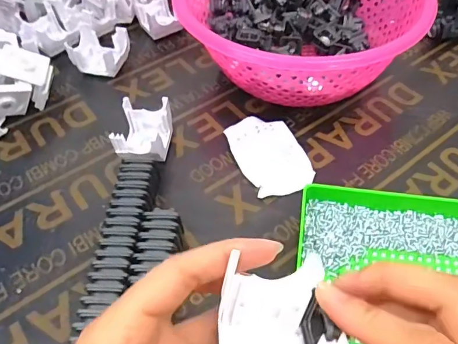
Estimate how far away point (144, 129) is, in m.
0.386
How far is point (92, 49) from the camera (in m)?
0.465
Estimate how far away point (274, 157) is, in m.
0.394
